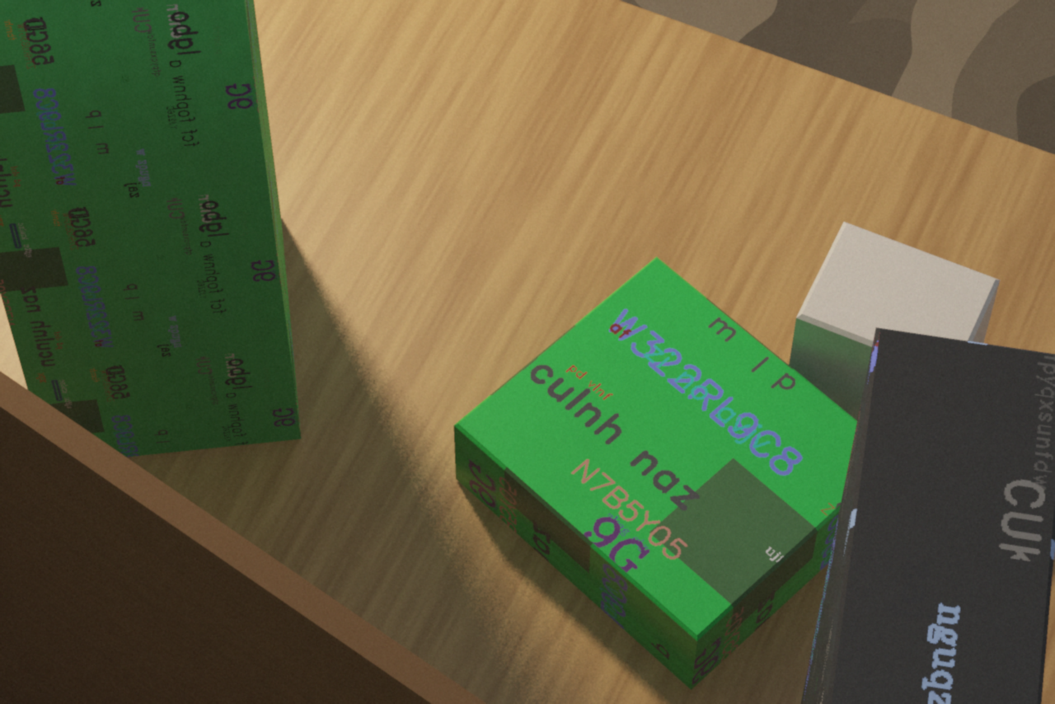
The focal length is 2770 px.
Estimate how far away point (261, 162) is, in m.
0.60
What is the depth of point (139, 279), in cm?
62.7
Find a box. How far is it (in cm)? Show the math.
Position in the image: (665, 469)
Opposite edges: (545, 349), (805, 583)
Size in pixels = sqrt((805 - 545)^2 + (583 - 349)^2) = 350 px
True size ≈ 8.5 cm
Depth = focal length * true size / size in pixels = 2770 * 8.5 / 350 = 67.3 cm
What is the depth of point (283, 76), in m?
0.76
